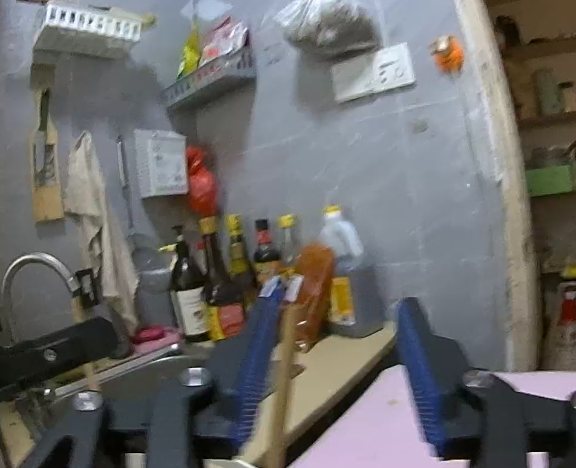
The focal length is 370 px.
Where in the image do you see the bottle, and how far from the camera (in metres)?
[190, 285], 0.801 metres

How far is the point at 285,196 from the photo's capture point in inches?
33.85

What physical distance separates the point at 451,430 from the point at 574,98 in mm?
1998

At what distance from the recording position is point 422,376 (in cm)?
8.7

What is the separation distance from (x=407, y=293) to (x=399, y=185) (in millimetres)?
217

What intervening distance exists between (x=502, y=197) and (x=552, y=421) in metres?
0.618

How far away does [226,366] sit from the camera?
9.3 centimetres

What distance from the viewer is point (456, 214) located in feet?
2.075

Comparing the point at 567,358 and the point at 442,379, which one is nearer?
the point at 442,379

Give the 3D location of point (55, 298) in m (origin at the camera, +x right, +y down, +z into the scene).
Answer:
(-0.502, 0.142, 0.678)

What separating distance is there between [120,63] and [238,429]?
38.49 inches

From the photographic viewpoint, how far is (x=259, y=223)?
0.846 m

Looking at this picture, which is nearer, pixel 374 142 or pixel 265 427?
pixel 265 427

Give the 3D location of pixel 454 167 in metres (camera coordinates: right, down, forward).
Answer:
(0.302, -0.120, 0.621)

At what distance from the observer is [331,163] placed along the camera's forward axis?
2.539 ft

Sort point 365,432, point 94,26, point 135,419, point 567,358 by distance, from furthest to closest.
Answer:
point 567,358
point 94,26
point 365,432
point 135,419

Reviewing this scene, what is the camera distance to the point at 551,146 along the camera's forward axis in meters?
1.476

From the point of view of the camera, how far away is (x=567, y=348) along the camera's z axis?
1202mm
